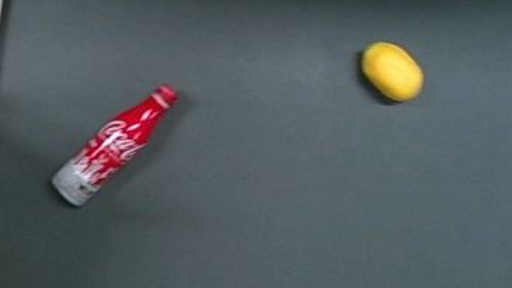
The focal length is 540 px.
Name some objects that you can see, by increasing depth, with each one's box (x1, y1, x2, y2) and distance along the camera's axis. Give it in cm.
1. red Coca-Cola bottle: [52, 84, 177, 207], 67.7 cm
2. yellow lemon: [361, 42, 424, 101], 67.8 cm

